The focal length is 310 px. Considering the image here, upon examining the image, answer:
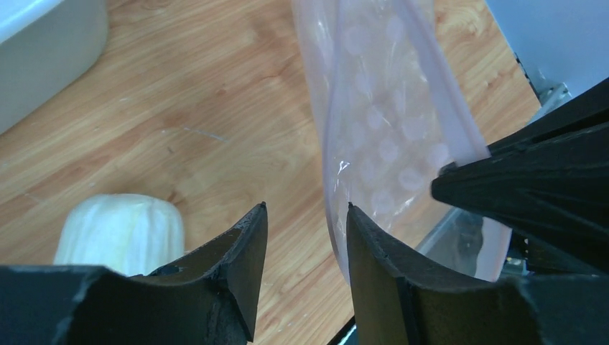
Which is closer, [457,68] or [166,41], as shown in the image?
[166,41]

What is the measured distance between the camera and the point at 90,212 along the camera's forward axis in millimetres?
191

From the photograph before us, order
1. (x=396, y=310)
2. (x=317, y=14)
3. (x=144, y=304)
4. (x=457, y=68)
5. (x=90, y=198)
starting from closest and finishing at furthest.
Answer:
(x=144, y=304) < (x=396, y=310) < (x=90, y=198) < (x=317, y=14) < (x=457, y=68)

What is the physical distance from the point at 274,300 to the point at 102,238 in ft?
0.536

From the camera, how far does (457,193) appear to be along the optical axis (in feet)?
0.435

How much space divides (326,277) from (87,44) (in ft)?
0.921

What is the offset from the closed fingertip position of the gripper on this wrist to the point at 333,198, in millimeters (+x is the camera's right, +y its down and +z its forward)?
(26, 6, 175)

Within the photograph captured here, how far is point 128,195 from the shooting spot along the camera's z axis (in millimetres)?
209

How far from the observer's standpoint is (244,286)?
9.2 cm

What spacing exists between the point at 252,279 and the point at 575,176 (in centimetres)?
10.4

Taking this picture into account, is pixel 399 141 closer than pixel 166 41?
No

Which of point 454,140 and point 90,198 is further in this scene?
point 90,198

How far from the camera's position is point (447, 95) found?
11.8cm

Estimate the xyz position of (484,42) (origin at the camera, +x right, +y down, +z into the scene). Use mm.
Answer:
(252, -192, 445)

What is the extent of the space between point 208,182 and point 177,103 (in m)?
0.077

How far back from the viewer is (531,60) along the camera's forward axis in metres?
0.522

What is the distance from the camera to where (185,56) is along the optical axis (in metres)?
0.284

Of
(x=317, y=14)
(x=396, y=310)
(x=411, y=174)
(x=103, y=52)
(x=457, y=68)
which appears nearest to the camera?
(x=396, y=310)

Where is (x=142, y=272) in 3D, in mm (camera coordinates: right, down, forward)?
(-106, 61, 195)

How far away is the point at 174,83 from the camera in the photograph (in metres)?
0.278

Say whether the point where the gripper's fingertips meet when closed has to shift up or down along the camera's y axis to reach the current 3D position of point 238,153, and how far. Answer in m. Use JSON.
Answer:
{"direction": "up", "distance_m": 0.038}

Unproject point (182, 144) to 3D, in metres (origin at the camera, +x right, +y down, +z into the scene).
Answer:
(-0.113, -0.027, 0.276)

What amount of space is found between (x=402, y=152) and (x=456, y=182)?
0.245 meters

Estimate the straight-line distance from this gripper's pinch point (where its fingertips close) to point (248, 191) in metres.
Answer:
0.156

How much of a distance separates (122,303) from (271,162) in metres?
0.271

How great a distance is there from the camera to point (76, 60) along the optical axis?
0.717 feet

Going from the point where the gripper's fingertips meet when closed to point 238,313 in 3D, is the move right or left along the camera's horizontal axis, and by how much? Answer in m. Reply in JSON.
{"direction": "left", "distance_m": 0.018}
